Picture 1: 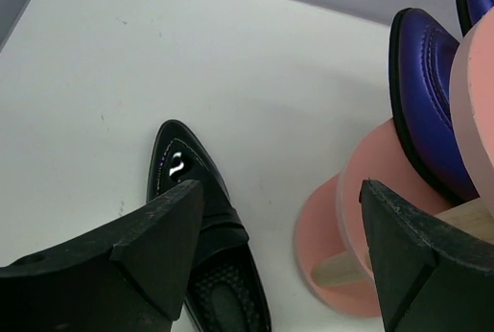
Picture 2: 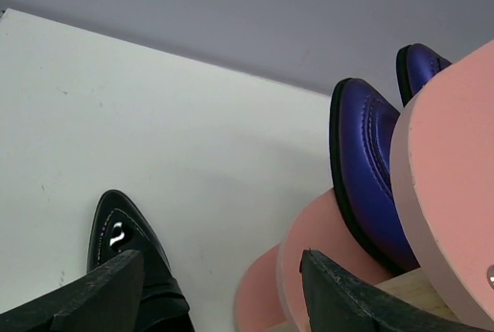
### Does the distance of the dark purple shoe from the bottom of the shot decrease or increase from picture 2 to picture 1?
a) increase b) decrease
a

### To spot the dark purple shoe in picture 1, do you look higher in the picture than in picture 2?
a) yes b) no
a

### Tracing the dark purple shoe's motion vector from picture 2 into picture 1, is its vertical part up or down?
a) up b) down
a

